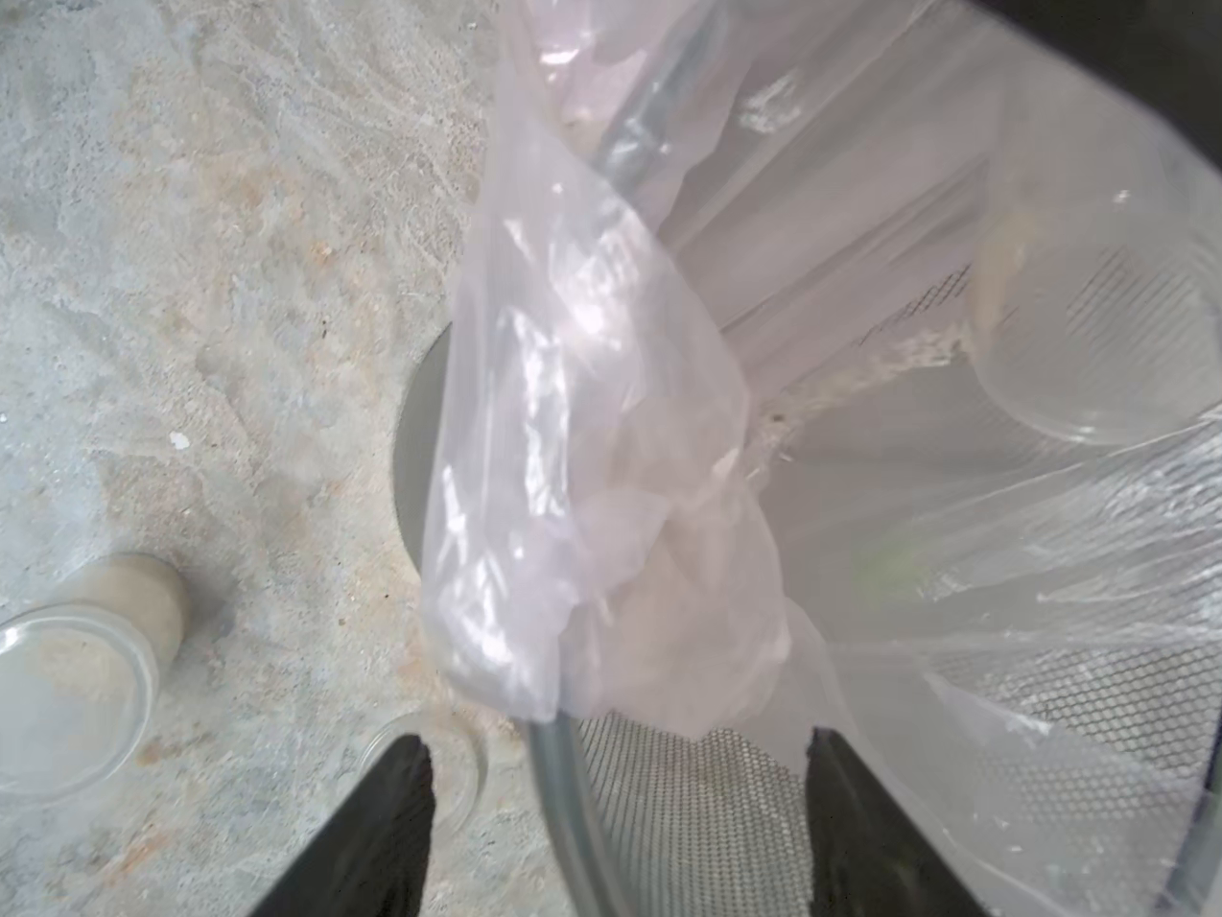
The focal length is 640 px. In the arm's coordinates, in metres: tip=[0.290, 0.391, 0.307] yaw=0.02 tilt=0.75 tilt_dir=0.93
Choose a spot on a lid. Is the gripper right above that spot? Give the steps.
Lid: at (37, 716)
Where the gripper would land: (340, 547)
Offset right in the image ≈ -0.101 m
Offset up in the image ≈ -0.032 m
Image right, in the arm's axes = (cos(yaw), sin(yaw)) = (cos(0.02), sin(0.02)) = (1.000, 0.020)
Image up, in the arm's axes = (-sin(yaw), cos(yaw)) = (-0.020, 1.000)
Move = offset right × image right + offset up × image up = -0.101 × (1.000, 0.020) + (-0.032) × (-0.020, 1.000) = (-0.100, -0.034) m
Goal = tip + move = (0.290, 0.391) + (-0.100, -0.034) = (0.190, 0.357) m
Length of the move = √((-0.100)² + (-0.034)²) = 0.106 m
Lined up (within 0.02 m)? 0.106 ≥ 0.02, so no
